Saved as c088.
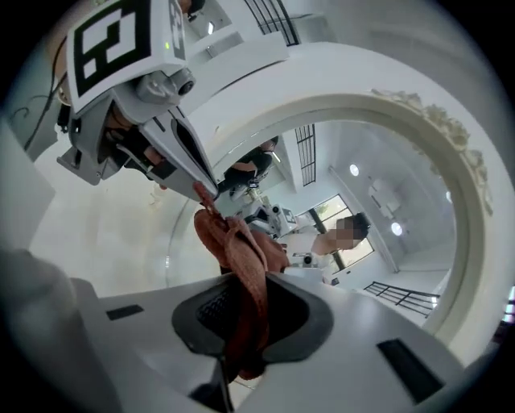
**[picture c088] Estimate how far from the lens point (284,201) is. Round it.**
6.61 metres

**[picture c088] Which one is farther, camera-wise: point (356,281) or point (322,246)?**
point (356,281)

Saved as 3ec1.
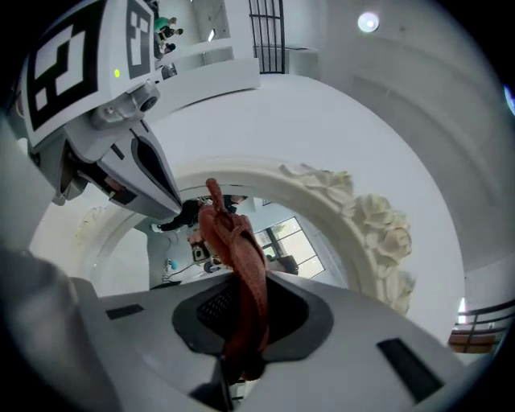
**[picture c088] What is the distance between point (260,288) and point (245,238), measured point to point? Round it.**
0.04 metres

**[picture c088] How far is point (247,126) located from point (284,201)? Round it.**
6.57 metres

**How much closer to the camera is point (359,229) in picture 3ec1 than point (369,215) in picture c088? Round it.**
4.66 metres

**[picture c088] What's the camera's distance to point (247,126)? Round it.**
0.22 metres

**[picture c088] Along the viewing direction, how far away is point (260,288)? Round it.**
0.08 metres

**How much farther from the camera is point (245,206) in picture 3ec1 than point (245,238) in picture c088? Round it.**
6.74 metres

